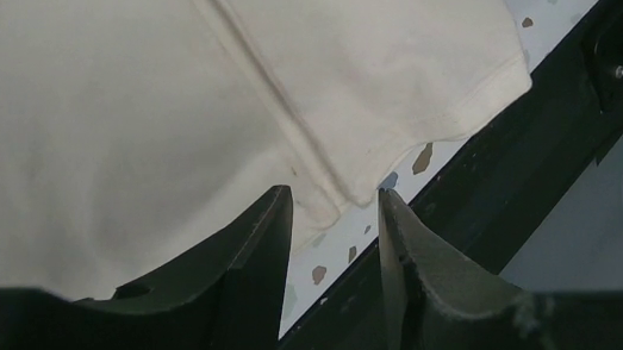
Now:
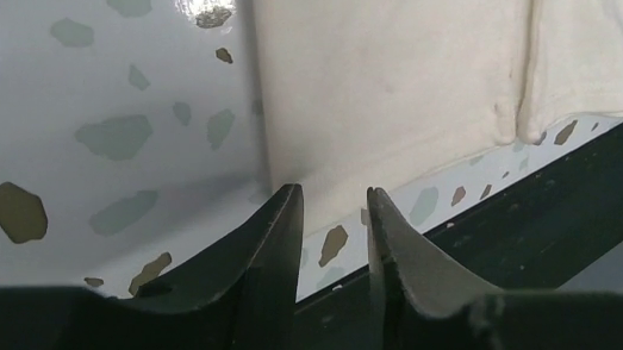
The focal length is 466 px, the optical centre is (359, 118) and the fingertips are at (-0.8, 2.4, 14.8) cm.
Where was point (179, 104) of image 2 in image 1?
out of view
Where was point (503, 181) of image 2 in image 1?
[368, 235]
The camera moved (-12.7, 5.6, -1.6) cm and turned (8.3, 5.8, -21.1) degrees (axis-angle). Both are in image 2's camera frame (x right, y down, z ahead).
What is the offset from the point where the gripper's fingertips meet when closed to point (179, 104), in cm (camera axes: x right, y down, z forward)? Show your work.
In image 1: out of view, so can't triangulate
Depth ≈ 14.2 cm
Right of the camera = (x - centre x) × depth / focal length = (179 - 359) × 14.2 / 466 = -5.5 cm
Down from the camera = (y - centre y) × depth / focal length = (104 - 118) × 14.2 / 466 = -0.4 cm
From the fingertips = (right, down, depth) - fingertips = (-5.5, -0.4, 14.2) - (-0.8, 2.4, 14.8) = (-4.7, -2.8, -0.6) cm
Would closing now pinch that exact spot? no
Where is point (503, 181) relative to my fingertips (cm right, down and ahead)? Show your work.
In image 1: (368, 235)
Lens distortion: small
With the camera's turn undone = (368, 235) rotated by (-8.3, -5.8, 21.1) degrees = (263, 296)
Disparity in x = 263 - 503 = -240 px
Pixels from centre = 263 - 359 = -96 px
Depth = (focal length × move right - pixels from centre × move ahead) / disparity = (466 × (-12.7) - (-96) × (-1.6)) / (-240) = (-5918.2 - 153.6) / (-240) = -6071.8 / (-240) = 25.3 cm
Right of the camera = (x - centre x) × depth / focal length = (503 - 359) × 25.3 / 466 = 7.8 cm
Down from the camera = (y - centre y) × depth / focal length = (181 - 118) × 25.3 / 466 = 3.4 cm
From the fingertips = (right, down, depth) - fingertips = (7.8, 3.4, 25.3) - (-0.8, 2.4, 14.8) = (8.6, 1.0, 10.5) cm
Would closing now pinch that exact spot? no
